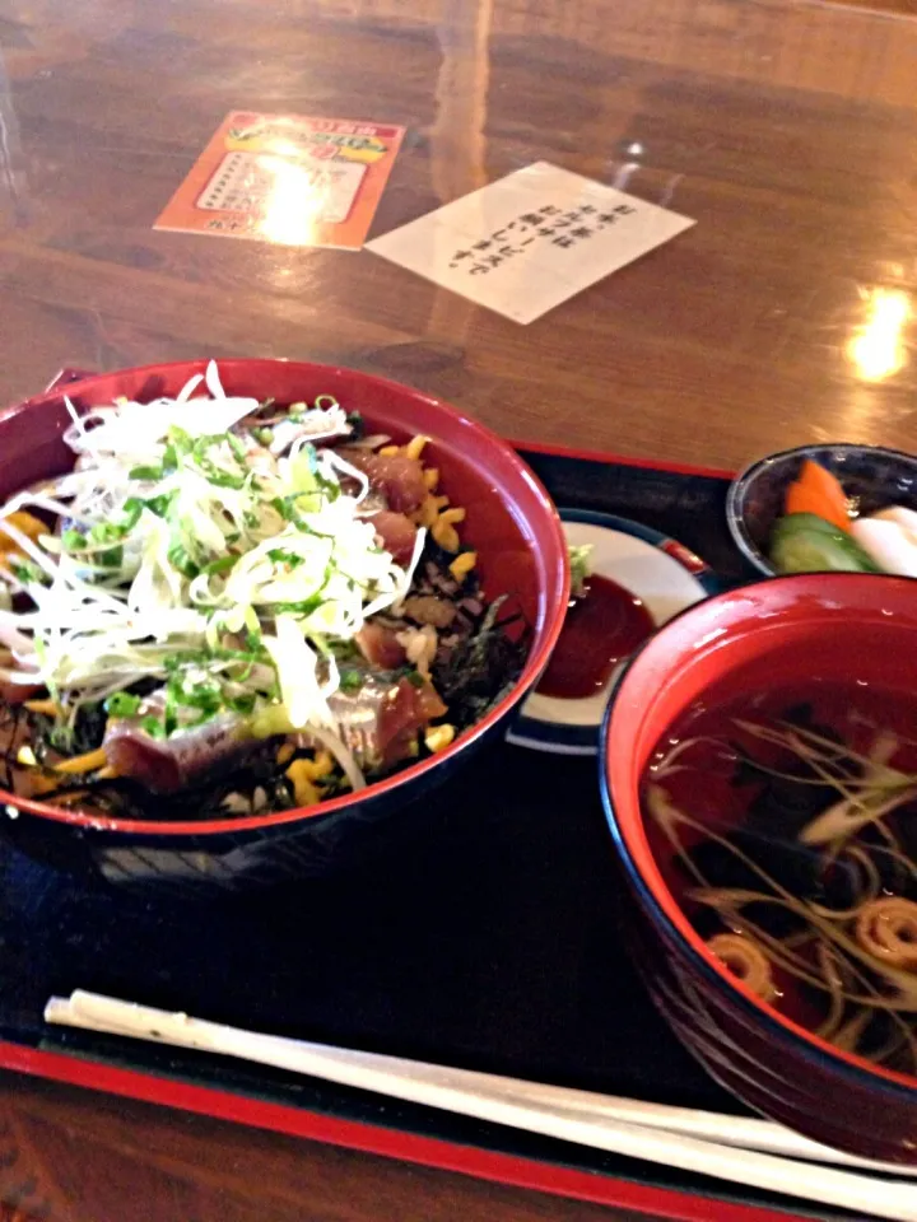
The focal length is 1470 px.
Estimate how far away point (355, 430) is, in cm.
46.0
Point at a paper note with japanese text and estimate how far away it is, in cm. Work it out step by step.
Position in the image: (530, 238)
Edge pixels: (367, 248), (693, 220)
Size in pixels = √((693 - 367)² + (248 - 220)²) = 327 px
Real size ≈ 14.0 cm
Distance = focal length · real size / size in pixels = 1470 · 14.0 / 327 = 62.9 cm
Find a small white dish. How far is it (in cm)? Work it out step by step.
Position in the image: (637, 575)
Edge pixels: (548, 749), (657, 532)
Size in pixels = √((657 - 548)² + (749 - 532)²) = 243 px
Real size ≈ 7.7 cm
Distance = focal length · real size / size in pixels = 1470 · 7.7 / 243 = 46.6 cm
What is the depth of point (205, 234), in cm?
61.8
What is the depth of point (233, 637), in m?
0.407
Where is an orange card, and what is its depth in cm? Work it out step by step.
Position in the image: (287, 180)
Edge pixels: (170, 200), (391, 164)
Size in pixels = √((391 - 170)² + (200 - 164)²) = 224 px
Real size ≈ 10.1 cm
Distance = focal length · real size / size in pixels = 1470 · 10.1 / 224 = 66.3 cm
